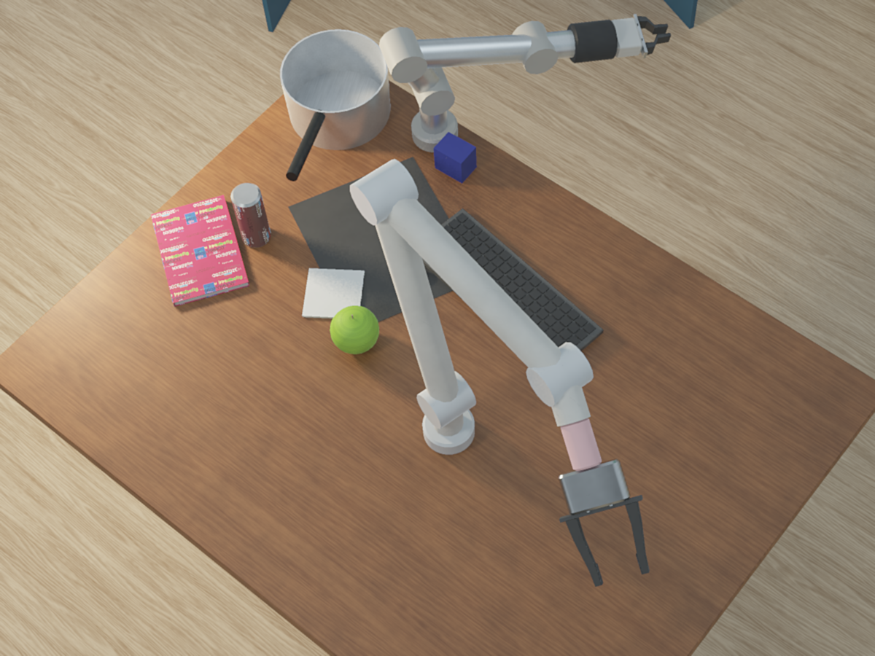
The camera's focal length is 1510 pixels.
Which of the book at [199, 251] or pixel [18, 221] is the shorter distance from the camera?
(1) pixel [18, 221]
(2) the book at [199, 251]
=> 2
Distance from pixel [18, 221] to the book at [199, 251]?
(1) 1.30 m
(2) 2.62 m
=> 1
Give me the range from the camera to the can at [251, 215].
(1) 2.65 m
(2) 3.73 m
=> 1
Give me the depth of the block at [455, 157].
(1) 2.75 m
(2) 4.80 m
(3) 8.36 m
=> 1
